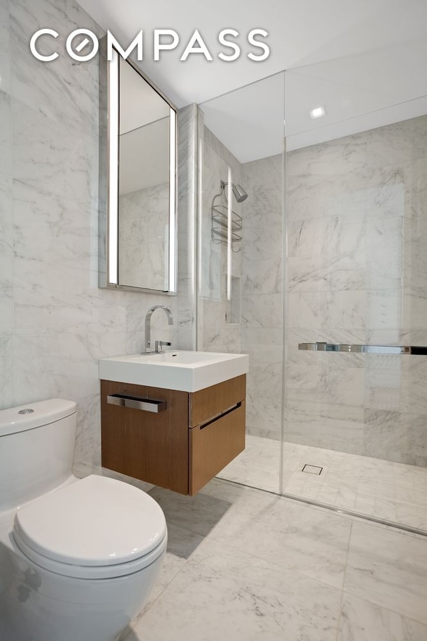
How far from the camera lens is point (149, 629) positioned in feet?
3.72

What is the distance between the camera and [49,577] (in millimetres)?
851

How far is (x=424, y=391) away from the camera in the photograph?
1879mm

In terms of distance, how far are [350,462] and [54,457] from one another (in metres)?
1.65

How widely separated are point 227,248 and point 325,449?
1.45m

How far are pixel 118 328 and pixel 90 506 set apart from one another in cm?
95

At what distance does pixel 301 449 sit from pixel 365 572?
747mm

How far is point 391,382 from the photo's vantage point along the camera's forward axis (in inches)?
76.2

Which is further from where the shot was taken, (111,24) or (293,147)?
(293,147)

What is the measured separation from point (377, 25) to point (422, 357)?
1741 millimetres

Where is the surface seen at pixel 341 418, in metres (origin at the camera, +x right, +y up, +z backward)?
(0.78, -0.59, -2.01)

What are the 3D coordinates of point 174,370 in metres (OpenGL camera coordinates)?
(-0.17, -0.22, -1.47)

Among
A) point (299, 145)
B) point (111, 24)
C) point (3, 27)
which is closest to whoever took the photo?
point (3, 27)

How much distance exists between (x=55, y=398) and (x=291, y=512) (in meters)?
1.38

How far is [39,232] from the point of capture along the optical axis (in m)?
1.40

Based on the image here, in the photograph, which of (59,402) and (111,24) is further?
(111,24)

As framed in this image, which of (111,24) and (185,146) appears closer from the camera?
(111,24)

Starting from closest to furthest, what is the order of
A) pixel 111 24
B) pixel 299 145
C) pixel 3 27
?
1. pixel 3 27
2. pixel 111 24
3. pixel 299 145

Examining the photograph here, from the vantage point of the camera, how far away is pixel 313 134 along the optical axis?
1990 mm

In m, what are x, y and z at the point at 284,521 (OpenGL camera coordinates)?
(0.37, -1.05, -1.73)

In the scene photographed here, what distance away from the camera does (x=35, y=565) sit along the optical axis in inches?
34.3

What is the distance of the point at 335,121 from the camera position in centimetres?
194

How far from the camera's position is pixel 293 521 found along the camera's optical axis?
1.73 metres
